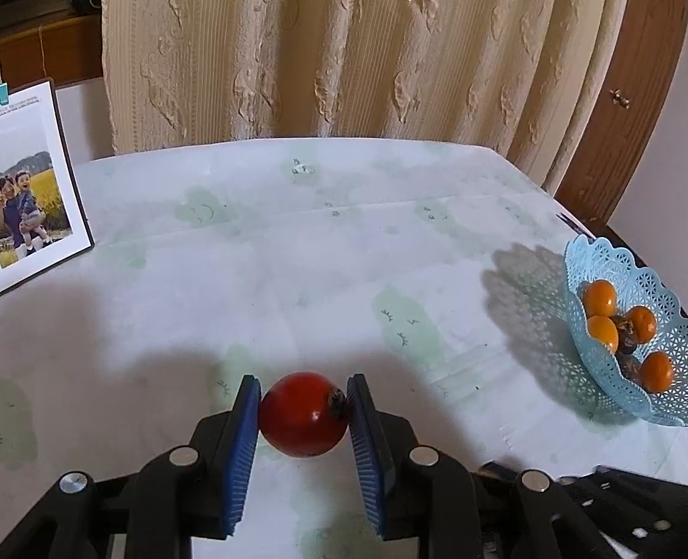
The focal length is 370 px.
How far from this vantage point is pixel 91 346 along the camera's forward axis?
0.628ft

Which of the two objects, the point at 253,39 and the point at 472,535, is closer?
the point at 472,535

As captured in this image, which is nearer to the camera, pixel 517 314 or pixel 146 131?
pixel 517 314

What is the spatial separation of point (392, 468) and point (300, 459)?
0.385ft

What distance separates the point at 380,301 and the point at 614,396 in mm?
199

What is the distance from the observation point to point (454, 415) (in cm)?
21.4

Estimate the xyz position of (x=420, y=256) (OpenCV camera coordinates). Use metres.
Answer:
(0.067, -0.020, 0.322)

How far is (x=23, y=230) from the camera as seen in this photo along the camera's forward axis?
0.197 m

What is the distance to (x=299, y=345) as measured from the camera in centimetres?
23.0

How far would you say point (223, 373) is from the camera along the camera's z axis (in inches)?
8.03

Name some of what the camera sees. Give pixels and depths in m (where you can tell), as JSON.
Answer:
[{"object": "red fruit", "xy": [303, 415], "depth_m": 0.112}, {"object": "blue lace basket", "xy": [671, 406]}, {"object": "tablecloth", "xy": [247, 267], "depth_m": 0.269}, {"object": "wooden door", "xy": [629, 73]}]

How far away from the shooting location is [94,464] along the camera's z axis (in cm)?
14.3

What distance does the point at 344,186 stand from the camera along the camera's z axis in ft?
1.243

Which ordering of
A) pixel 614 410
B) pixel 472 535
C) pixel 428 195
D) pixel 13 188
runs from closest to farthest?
pixel 472 535
pixel 13 188
pixel 614 410
pixel 428 195

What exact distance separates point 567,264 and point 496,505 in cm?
28.5

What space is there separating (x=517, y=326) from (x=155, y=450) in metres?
0.275

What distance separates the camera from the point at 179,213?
298 mm

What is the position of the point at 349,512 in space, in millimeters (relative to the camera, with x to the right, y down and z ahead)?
(5, 116, 161)
